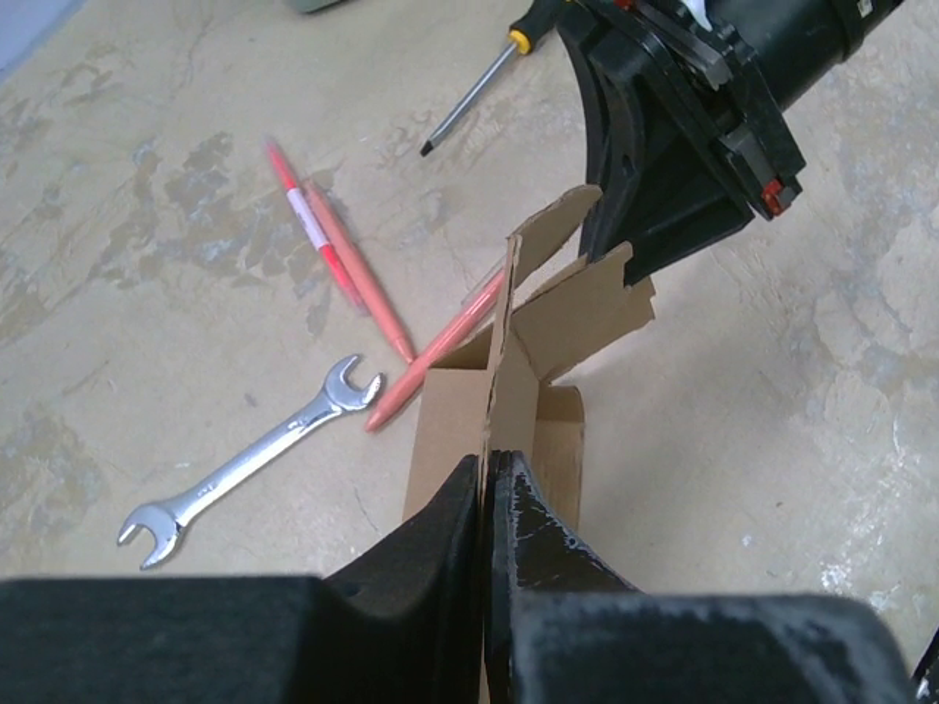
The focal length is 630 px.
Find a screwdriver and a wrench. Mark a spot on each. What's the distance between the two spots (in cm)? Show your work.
Screwdriver: pixel (521, 44), depth ≈ 41.8 cm
Wrench: pixel (163, 517), depth ≈ 35.3 cm
Offset in the image plane ≈ 36.0 cm
Depth offset = 41.8 − 35.3 = 6.5 cm
Straight-line distance = √(offset in the image plane² + depth offset²) = √(36.0² + 6.5²) = 36.6 cm
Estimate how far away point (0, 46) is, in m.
0.47
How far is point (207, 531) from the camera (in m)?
0.35
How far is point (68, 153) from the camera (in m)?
0.44
